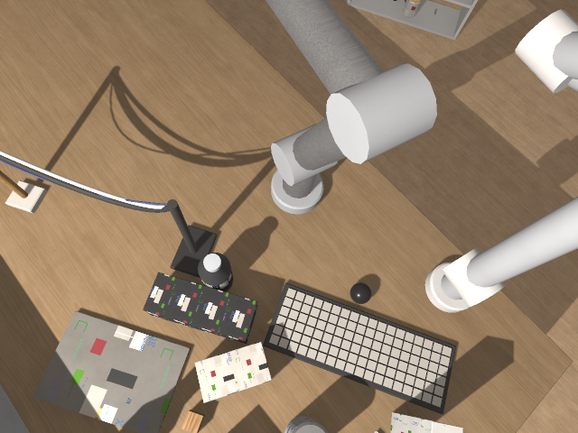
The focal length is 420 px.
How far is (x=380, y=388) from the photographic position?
0.783 m

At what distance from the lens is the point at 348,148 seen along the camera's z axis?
0.502m

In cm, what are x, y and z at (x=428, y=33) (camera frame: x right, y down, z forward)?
(71.3, -93.5, 214.0)

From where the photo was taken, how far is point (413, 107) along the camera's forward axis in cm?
45.9

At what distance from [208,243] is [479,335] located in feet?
1.909

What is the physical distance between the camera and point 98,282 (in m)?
0.830

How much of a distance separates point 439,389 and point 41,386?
0.724 m

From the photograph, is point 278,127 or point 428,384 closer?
point 428,384

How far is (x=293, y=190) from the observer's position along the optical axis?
86.0 cm

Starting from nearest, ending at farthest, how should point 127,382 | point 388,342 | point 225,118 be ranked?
point 127,382 → point 388,342 → point 225,118

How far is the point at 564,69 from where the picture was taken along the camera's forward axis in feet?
1.820

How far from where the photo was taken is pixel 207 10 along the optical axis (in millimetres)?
1114

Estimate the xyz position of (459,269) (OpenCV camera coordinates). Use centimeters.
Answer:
(30.7, 9.5, 75.5)

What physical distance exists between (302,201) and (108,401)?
52.2 centimetres

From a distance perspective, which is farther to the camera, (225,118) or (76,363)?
(225,118)

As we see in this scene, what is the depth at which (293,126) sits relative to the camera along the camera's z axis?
0.999 m

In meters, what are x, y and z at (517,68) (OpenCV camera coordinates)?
(1.148, -0.745, 2.099)

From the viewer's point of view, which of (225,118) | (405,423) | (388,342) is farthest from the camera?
(225,118)

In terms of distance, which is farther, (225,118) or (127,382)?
(225,118)

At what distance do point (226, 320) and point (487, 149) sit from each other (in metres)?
1.614

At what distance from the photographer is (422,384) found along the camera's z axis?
0.788 meters

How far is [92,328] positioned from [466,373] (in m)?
0.723

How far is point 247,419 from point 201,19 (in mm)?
964
